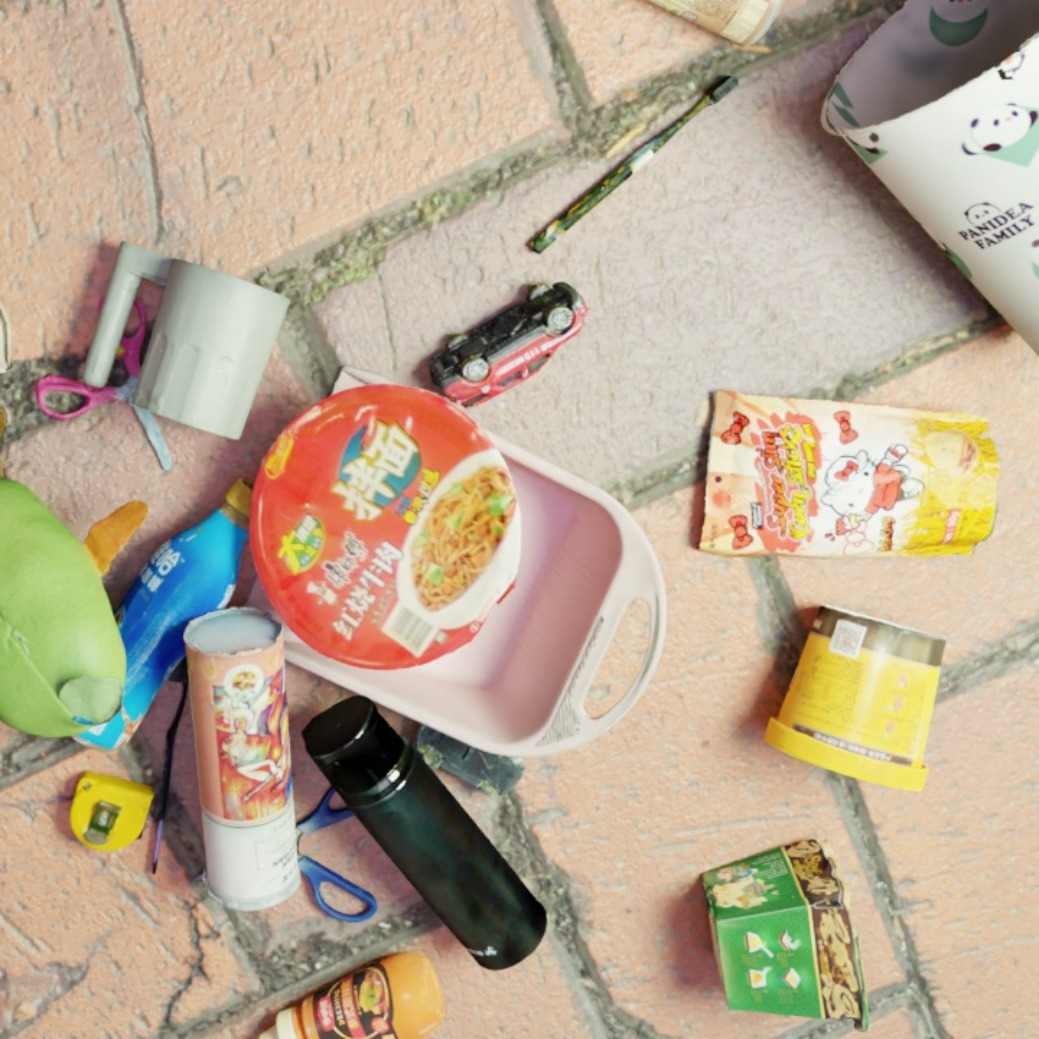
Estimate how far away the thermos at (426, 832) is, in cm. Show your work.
Edges: (325, 709), (528, 957)
Real size across the view ~ 24.1 cm
Apparent size = sqrt((528 - 325)**2 + (957 - 709)**2) = 320 px
Focal length ~ 1320 px
Distance from the camera = focal length * real size / apparent size = 1320 * 24.1 / 320 = 99.4 cm
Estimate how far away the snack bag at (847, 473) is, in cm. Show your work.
Edges: (705, 471), (997, 497)
Real size across the view ~ 22.0 cm
Apparent size = sqrt((997 - 705)**2 + (497 - 471)**2) = 293 px
Distance from the camera = focal length * real size / apparent size = 1320 * 22.0 / 293 = 99.1 cm
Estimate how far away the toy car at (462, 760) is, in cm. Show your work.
Edges: (414, 744), (518, 781)
Real size across the view ~ 8.5 cm
Apparent size = sqrt((518 - 414)**2 + (781 - 744)**2) = 110 px
Distance from the camera = focal length * real size / apparent size = 1320 * 8.5 / 110 = 102.0 cm
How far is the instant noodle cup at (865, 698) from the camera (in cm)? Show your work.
Edges: (766, 726), (927, 772)
Real size across the view ~ 12.6 cm
Apparent size = sqrt((927 - 766)**2 + (772 - 726)**2) = 167 px
Distance from the camera = focal length * real size / apparent size = 1320 * 12.6 / 167 = 99.6 cm
